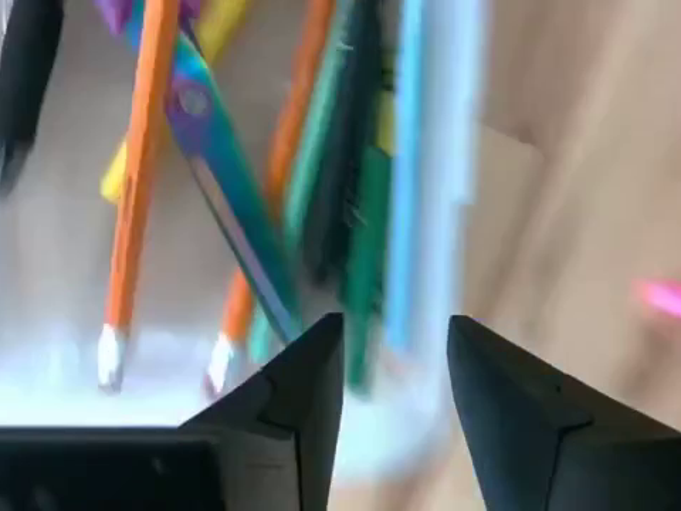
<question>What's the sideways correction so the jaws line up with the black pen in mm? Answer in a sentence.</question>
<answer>Measured sideways from the fingers, the position of the black pen is 98 mm left.</answer>
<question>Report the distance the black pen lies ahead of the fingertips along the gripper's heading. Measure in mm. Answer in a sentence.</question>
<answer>Moving straight along its axis, the tool tip reaches the level of the black pen after 32 mm.</answer>
